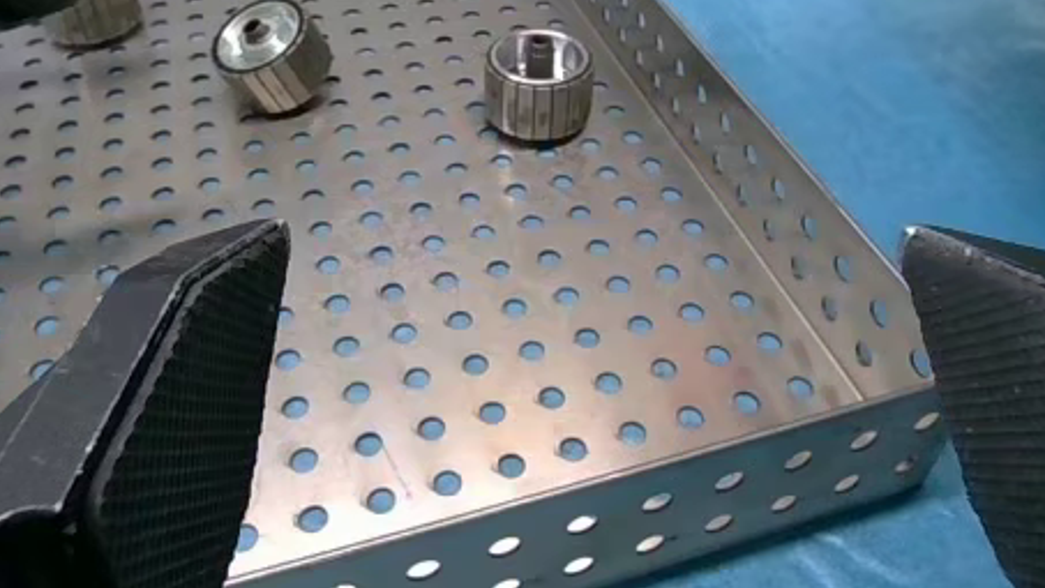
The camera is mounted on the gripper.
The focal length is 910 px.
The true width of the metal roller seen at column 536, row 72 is 3.2 cm.
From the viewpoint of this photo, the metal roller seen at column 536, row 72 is 28.1 cm away.
